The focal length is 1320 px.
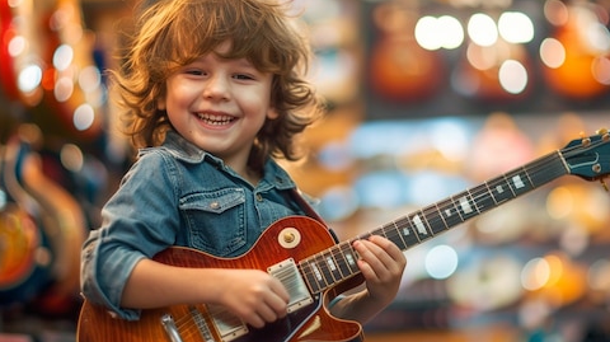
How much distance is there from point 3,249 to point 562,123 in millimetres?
5756

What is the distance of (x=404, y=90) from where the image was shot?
32.2ft

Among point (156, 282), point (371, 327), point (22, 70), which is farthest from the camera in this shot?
point (371, 327)

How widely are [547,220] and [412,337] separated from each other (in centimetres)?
131

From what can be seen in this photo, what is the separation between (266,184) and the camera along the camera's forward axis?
9.00 ft

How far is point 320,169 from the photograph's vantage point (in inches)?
388

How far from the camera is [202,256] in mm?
2537

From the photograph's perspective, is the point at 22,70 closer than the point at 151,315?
No

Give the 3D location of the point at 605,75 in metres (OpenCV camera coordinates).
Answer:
(2.11, -0.67, 9.30)

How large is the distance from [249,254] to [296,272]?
100 millimetres

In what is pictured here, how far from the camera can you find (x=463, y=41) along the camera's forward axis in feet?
32.3

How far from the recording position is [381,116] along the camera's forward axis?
32.5 ft

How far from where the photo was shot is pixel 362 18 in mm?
10147

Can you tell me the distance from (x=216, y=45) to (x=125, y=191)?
1.14ft

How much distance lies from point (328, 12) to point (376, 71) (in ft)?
2.03

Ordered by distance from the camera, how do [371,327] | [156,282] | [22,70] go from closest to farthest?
[156,282] → [22,70] → [371,327]

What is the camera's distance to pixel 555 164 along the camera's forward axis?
2.77 meters

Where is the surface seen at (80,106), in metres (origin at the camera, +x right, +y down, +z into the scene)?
(-0.96, -0.28, 5.70)

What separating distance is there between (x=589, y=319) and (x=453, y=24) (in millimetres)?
2418

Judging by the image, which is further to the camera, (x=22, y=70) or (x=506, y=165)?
(x=506, y=165)

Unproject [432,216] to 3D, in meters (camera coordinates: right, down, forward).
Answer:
(0.26, 0.09, 2.73)

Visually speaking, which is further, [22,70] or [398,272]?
[22,70]

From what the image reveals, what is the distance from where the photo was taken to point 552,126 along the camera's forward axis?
998 cm
